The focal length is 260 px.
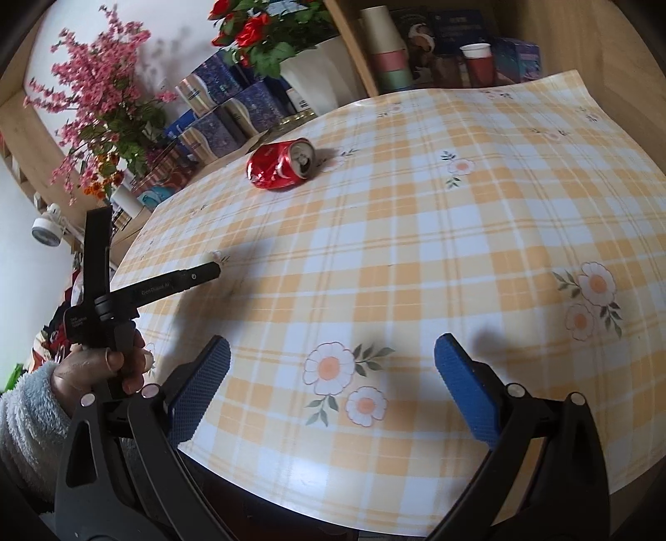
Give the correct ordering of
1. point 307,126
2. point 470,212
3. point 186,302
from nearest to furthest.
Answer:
point 470,212
point 186,302
point 307,126

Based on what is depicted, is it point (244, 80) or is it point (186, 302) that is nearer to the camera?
point (186, 302)

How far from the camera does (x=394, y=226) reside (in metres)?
0.223

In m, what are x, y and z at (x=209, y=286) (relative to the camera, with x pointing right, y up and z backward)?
(-0.150, -0.024, -0.285)

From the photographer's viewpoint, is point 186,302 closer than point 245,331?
No

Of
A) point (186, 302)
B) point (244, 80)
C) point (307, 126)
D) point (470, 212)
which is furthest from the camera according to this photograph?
point (244, 80)

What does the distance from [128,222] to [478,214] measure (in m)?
1.598

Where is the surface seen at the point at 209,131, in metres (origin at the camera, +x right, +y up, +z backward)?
(-0.412, 0.450, -0.692)

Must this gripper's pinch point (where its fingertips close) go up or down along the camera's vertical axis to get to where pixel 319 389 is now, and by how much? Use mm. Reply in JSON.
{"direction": "down", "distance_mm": 47}

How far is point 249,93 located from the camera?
0.615 meters

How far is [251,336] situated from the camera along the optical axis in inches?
8.44

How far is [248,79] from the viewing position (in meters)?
0.611

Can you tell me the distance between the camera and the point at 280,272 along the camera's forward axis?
24.8cm

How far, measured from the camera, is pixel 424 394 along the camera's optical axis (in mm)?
134

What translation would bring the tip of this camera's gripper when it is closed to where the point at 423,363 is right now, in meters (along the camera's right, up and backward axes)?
(0.055, -0.024, -0.016)

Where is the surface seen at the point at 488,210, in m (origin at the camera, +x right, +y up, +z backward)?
(0.134, 0.049, -0.190)

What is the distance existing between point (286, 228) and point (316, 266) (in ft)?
0.262

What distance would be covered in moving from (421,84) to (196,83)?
66.2cm

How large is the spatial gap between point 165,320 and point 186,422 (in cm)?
28.4

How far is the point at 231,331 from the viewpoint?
22.8 centimetres

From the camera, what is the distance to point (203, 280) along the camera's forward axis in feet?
0.799

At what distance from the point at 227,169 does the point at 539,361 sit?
638mm

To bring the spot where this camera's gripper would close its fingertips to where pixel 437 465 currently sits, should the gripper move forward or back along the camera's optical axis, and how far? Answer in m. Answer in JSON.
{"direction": "back", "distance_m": 0.026}

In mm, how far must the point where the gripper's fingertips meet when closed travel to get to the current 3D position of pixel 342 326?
57

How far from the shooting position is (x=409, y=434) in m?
0.122

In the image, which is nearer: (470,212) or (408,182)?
(470,212)

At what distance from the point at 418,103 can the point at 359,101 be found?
4.98 inches
